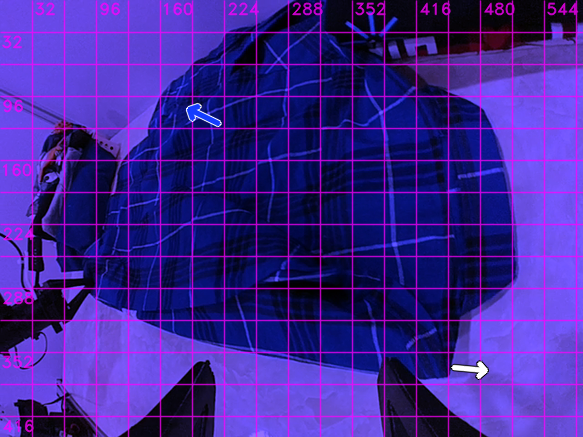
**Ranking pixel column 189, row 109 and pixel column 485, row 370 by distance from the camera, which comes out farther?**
pixel column 189, row 109

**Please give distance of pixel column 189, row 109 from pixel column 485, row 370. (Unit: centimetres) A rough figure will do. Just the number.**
52

